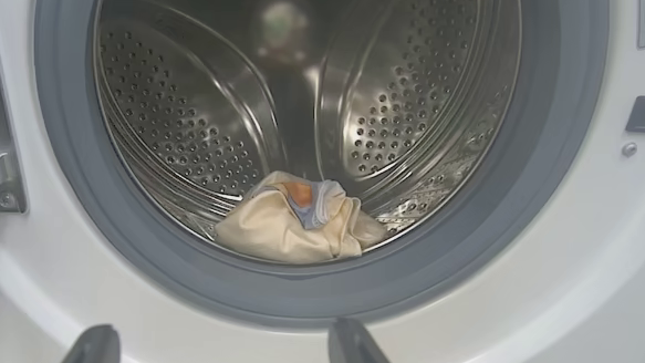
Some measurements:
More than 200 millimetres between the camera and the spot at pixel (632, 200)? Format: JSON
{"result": true}
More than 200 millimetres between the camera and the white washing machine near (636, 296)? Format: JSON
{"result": true}
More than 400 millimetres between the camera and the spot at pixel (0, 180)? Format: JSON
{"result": false}
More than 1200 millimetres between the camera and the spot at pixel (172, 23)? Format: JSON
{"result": false}
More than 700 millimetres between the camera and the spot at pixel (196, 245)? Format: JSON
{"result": false}
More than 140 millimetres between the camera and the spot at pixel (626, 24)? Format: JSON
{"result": true}
